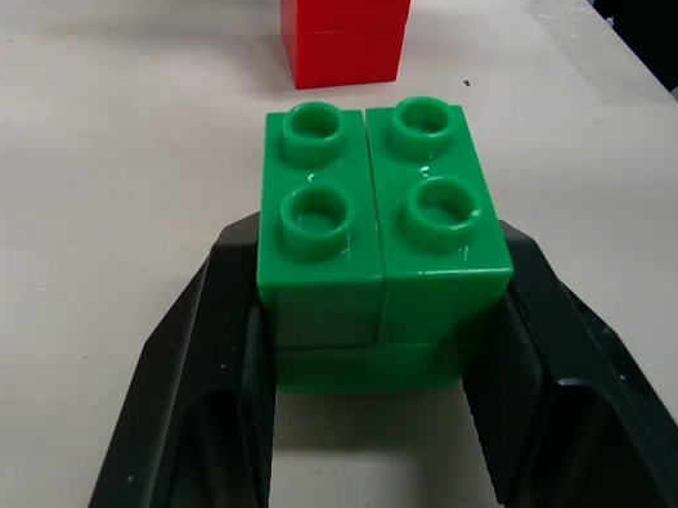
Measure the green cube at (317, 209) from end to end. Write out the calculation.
Actual size ≈ 3.8 cm
Endpoints: (314, 102), (322, 346)
Apparent size = √((322 - 314)² + (346 - 102)²) = 244 px
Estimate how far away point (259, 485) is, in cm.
6.8
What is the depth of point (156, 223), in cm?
11.2
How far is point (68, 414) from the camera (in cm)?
8.4
